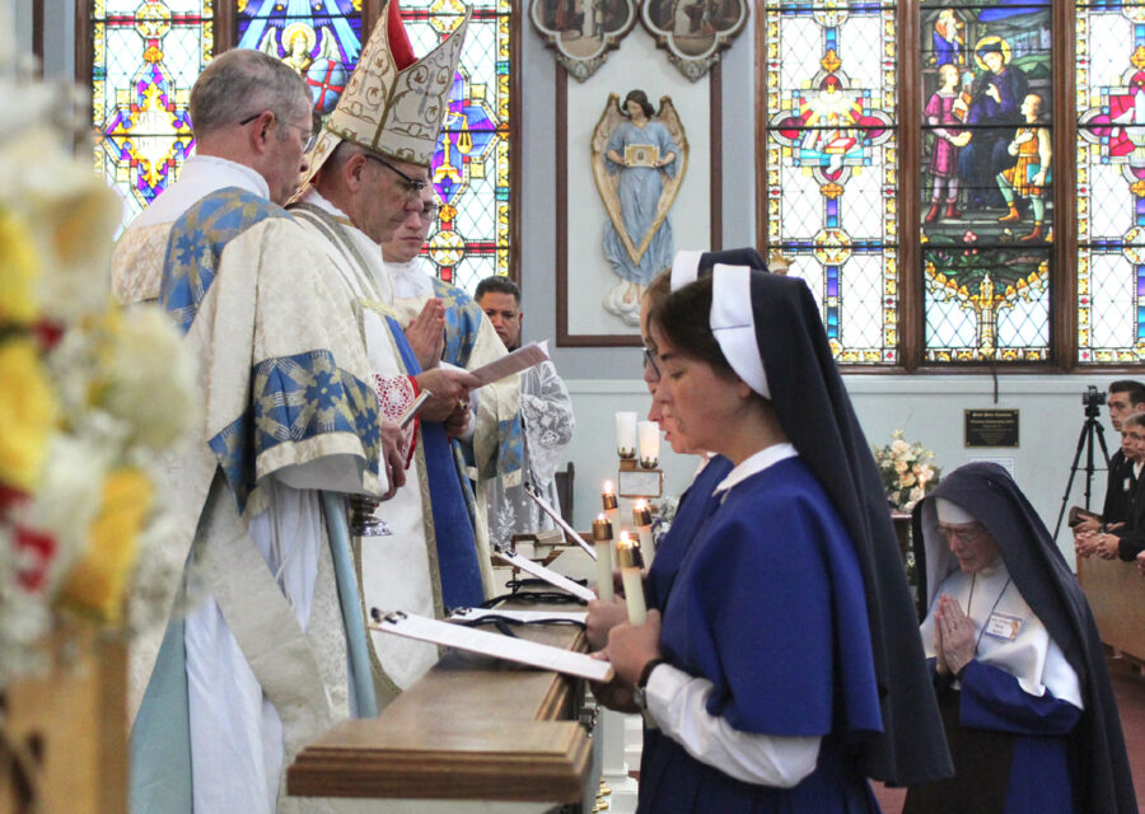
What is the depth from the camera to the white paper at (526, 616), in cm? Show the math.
Opposite edges: (451, 615), (585, 617)
Physical span parallel to the image plane ≈ 24.3 cm
Span in the image = √((585 − 451)² + (617 − 615)²) = 134 px
Focal length ≈ 1250 px
Distance from the camera = focal length × physical span / span in the image = 1250 × 24.3 / 134 = 226.7 cm
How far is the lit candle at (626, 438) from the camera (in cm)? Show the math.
Opposite edges: (626, 411), (626, 459)
Physical span parallel to the image plane ≈ 20.0 cm
Span in the image = 459 − 411 = 48 px
Distance from the camera = focal length × physical span / span in the image = 1250 × 20.0 / 48 = 520.8 cm
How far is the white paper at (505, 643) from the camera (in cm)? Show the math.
Opposite edges: (371, 616), (612, 672)
Physical span parallel to the image plane ≈ 35.5 cm
Span in the image = √((612 − 371)² + (672 − 616)²) = 247 px
Distance from the camera = focal length × physical span / span in the image = 1250 × 35.5 / 247 = 179.7 cm
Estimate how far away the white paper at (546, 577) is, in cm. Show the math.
Opposite edges: (496, 551), (595, 599)
Physical span parallel to the image plane ≈ 23.0 cm
Span in the image = √((595 − 496)² + (599 − 551)²) = 110 px
Distance from the camera = focal length × physical span / span in the image = 1250 × 23.0 / 110 = 261.4 cm
